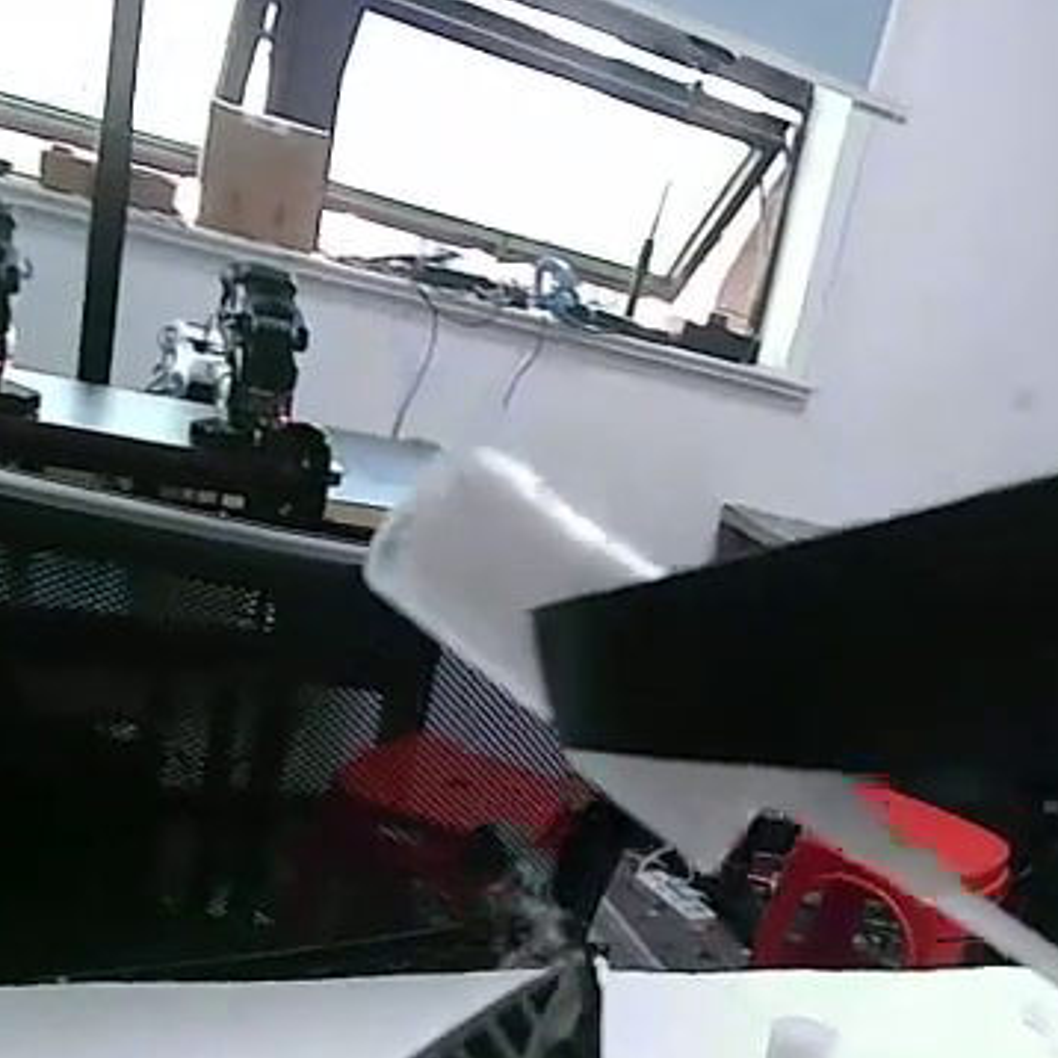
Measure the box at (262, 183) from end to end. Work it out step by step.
Actual span ≈ 15.6 cm
Edge pixels: (252, 238), (275, 119)
Apparent span = sqrt((275 - 252)^2 + (238 - 119)^2) = 121 px
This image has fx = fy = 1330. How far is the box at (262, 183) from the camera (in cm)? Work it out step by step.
Depth = focal length * actual span / apparent span = 1330 * 15.6 / 121 = 171.5 cm
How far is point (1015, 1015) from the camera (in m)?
0.716
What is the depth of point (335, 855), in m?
0.717
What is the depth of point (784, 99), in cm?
221.5
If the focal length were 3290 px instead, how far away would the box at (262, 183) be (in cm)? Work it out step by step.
Depth = focal length * actual span / apparent span = 3290 * 15.6 / 121 = 424.2 cm
